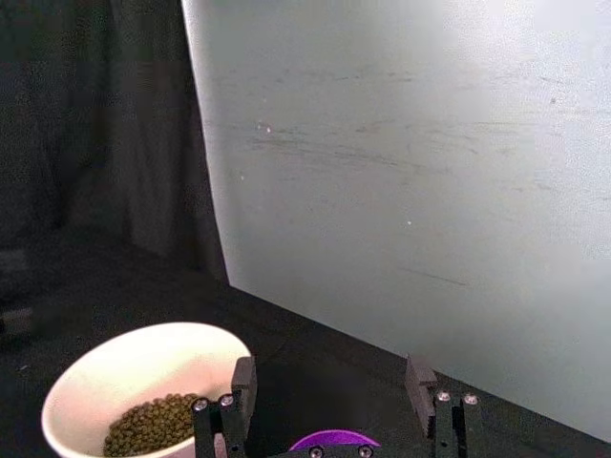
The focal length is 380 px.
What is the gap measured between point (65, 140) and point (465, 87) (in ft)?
2.470

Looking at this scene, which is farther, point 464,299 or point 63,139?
point 63,139

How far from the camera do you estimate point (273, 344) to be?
41.1cm

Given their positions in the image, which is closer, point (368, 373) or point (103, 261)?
point (368, 373)

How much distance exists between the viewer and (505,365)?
2.107 ft

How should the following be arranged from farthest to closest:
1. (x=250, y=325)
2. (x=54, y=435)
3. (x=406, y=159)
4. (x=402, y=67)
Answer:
(x=406, y=159), (x=402, y=67), (x=250, y=325), (x=54, y=435)

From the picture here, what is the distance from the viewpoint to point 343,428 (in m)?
0.313

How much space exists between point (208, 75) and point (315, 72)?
0.297 m

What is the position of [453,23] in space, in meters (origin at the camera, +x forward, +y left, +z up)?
(0.537, -0.215, 0.298)

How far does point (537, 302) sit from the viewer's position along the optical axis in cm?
58.1

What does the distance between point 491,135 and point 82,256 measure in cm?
68.2

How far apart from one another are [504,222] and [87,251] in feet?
2.276

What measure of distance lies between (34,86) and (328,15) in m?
0.562

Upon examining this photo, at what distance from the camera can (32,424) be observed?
12.56 inches

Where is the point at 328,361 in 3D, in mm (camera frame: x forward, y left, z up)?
(386, -25, -136)

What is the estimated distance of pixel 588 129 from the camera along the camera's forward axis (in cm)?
48.1

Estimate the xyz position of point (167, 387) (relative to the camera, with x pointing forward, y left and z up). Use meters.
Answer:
(0.318, 0.117, -0.135)

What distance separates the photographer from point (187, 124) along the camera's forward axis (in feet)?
2.643

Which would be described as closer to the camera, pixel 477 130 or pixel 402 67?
pixel 477 130

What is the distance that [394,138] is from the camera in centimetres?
63.7

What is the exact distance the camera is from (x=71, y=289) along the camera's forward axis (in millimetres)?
532

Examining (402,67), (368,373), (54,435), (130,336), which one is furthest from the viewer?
(402,67)

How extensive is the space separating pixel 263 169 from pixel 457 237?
16.99 inches
